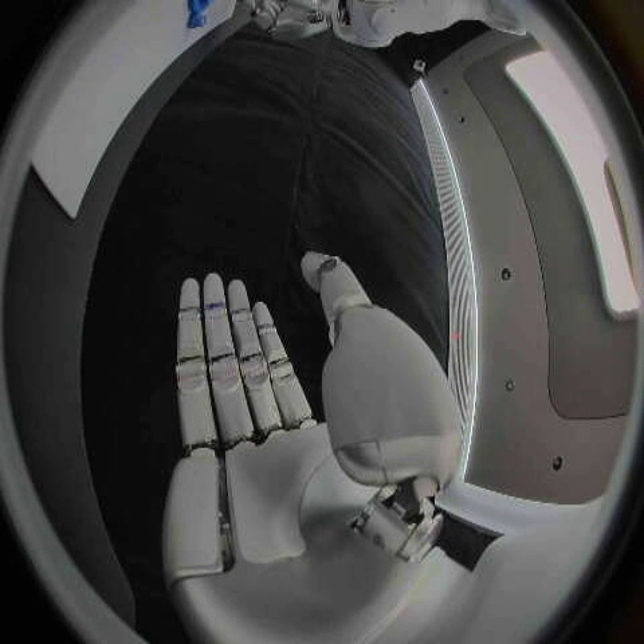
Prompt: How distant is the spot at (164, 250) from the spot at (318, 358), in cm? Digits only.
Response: 58.7

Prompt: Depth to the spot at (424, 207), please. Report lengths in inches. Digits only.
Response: 45.3

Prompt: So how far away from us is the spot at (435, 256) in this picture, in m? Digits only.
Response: 1.156

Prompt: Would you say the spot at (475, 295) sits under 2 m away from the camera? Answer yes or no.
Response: yes

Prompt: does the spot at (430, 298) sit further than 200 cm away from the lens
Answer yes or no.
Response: no

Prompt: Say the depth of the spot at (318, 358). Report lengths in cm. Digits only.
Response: 63.4

